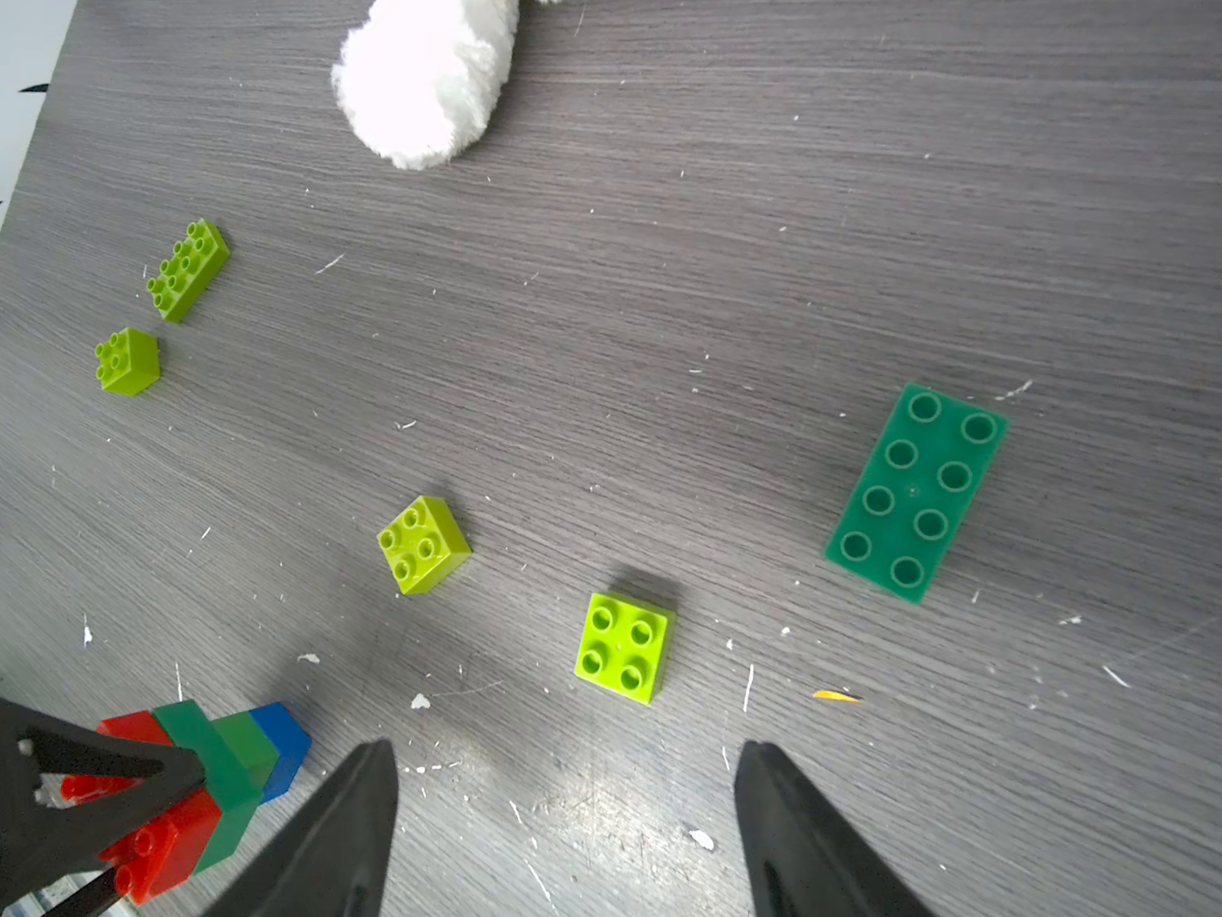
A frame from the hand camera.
Input: Check the length of the dark green lego brick @ (940, 441).
Output: Approx. 6.3 centimetres.
